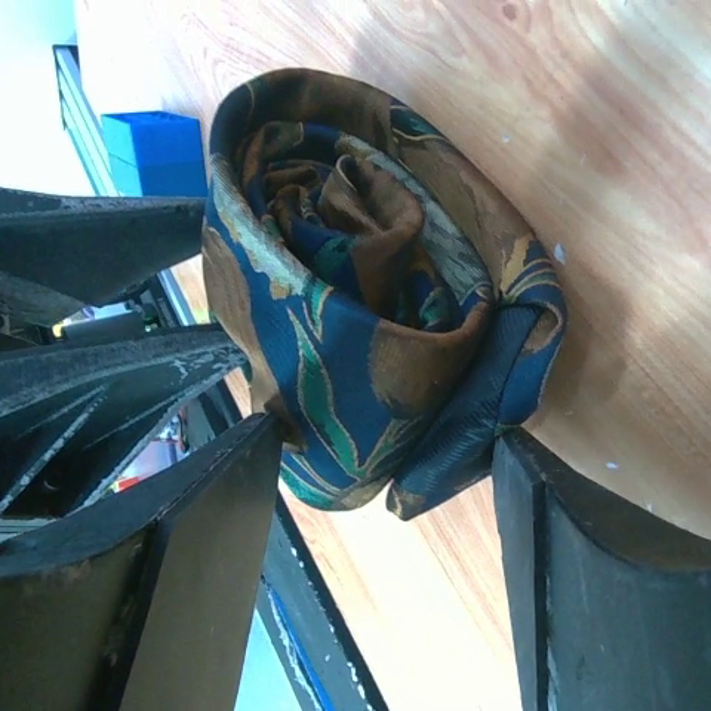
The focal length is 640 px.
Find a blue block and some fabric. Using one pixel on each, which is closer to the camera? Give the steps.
Blue block: at (150, 137), depth ≈ 29.0 cm
Fabric: at (385, 295), depth ≈ 13.6 cm
Compare the depths: 13.6 < 29.0
Answer: fabric
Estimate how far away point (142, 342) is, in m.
0.153
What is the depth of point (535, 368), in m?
0.128
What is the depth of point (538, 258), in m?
0.134
